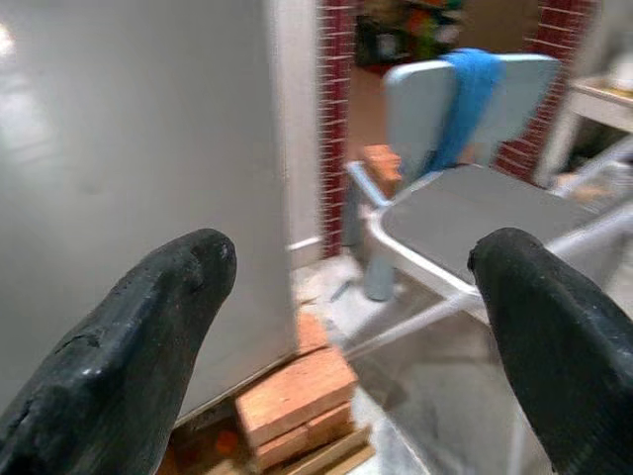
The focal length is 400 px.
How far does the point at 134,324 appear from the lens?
6.2 cm

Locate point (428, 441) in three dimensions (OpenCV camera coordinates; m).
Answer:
(0.239, 0.436, 0.825)

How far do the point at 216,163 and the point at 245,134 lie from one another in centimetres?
4.6

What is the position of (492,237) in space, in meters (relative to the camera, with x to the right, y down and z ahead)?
(0.044, 0.001, 0.097)

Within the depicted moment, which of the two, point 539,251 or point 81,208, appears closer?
point 539,251

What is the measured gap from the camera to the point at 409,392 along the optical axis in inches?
35.53

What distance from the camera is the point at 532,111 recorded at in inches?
35.28

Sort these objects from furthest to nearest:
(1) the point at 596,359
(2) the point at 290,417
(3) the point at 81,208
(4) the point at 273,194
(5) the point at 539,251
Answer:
(2) the point at 290,417, (4) the point at 273,194, (3) the point at 81,208, (5) the point at 539,251, (1) the point at 596,359

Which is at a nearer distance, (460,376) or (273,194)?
(273,194)

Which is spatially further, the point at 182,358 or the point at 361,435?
the point at 361,435

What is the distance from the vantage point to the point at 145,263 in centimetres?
7.6

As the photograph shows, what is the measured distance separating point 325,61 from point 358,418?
0.80 metres

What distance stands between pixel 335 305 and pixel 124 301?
3.455 feet

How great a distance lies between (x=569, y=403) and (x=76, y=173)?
1.296 feet

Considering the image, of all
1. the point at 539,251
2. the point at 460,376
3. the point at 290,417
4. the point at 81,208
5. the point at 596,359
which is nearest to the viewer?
the point at 596,359

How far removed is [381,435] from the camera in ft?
2.74

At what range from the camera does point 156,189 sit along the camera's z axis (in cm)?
40.9

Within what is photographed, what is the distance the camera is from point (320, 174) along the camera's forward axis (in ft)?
3.48

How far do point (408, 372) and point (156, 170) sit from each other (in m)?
0.77

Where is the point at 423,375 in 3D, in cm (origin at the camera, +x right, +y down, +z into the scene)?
(25.8, 33.5, 93.4)

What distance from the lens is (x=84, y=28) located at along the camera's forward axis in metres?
0.30

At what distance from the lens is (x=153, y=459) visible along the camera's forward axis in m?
0.07

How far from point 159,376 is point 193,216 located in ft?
1.32
